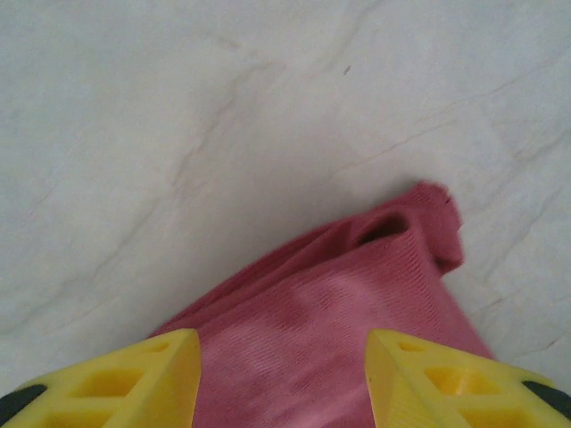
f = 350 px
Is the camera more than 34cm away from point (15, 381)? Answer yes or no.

no

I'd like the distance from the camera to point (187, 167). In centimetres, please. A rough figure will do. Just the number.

16

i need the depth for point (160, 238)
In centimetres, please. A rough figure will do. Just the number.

17

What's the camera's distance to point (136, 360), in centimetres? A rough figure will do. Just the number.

7

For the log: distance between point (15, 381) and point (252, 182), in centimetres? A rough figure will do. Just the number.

16

